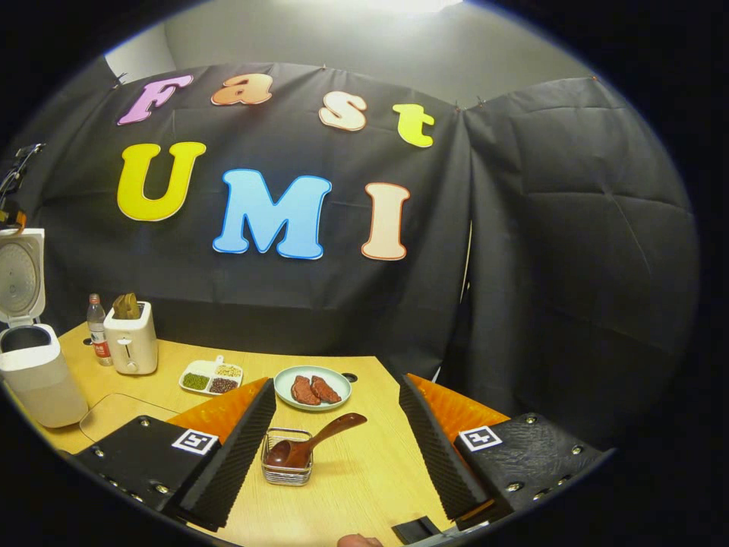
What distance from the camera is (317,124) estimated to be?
699 millimetres

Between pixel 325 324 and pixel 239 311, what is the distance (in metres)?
0.28

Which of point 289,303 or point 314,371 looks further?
point 289,303

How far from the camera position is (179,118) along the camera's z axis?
487mm

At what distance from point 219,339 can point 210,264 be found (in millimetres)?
272

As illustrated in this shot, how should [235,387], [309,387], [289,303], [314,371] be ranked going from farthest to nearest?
[289,303] > [314,371] > [309,387] > [235,387]

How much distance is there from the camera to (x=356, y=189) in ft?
2.52

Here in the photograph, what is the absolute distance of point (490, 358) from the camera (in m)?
0.69

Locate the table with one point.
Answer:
[372,487]

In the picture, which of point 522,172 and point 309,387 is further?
point 522,172

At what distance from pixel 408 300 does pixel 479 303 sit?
0.26 meters

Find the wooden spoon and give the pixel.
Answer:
[310, 442]

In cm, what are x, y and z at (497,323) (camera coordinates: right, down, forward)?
(44.7, 18.2, 71.0)

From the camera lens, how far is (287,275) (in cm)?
71.4

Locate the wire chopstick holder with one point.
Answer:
[287,467]

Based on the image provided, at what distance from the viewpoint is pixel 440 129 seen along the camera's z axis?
0.87 meters

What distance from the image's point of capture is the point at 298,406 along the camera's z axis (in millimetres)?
452

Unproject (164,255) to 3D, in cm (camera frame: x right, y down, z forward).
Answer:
(-60.4, -6.6, 56.0)

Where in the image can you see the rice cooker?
(34,372)

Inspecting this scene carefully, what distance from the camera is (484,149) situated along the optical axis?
856mm

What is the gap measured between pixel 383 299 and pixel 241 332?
1.579ft
